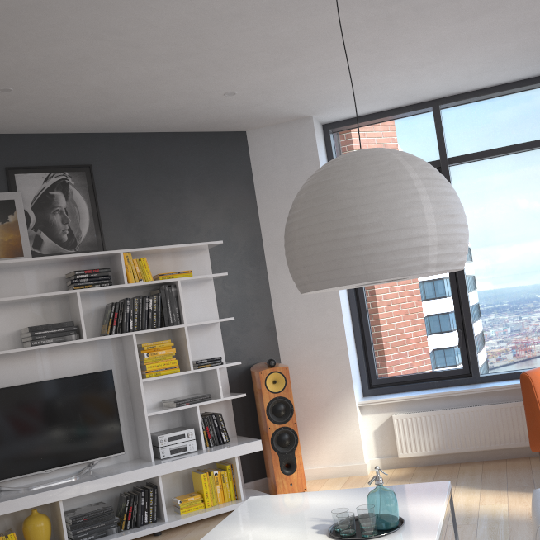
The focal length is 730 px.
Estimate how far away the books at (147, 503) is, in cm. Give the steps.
Edges: (146, 483), (150, 522)
Real size ~ 28.4 cm
Apparent size = sqrt((150 - 146)**2 + (522 - 483)**2) = 39 px
Distance from the camera = focal length * real size / apparent size = 730 * 28.4 / 39 = 531.6 cm
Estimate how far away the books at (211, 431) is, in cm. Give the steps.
Edges: (205, 412), (216, 445)
Real size ~ 26.9 cm
Apparent size = sqrt((216 - 205)**2 + (445 - 412)**2) = 35 px
Distance from the camera = focal length * real size / apparent size = 730 * 26.9 / 35 = 561.1 cm
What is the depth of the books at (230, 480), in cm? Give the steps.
Edges: (220, 461), (237, 499)
Real size ~ 31.4 cm
Apparent size = sqrt((237 - 220)**2 + (499 - 461)**2) = 42 px
Distance from the camera = focal length * real size / apparent size = 730 * 31.4 / 42 = 545.8 cm
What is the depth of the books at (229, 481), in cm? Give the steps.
Edges: (218, 462), (235, 500)
Real size ~ 31.5 cm
Apparent size = sqrt((235 - 218)**2 + (500 - 462)**2) = 42 px
Distance from the camera = focal length * real size / apparent size = 730 * 31.5 / 42 = 547.5 cm
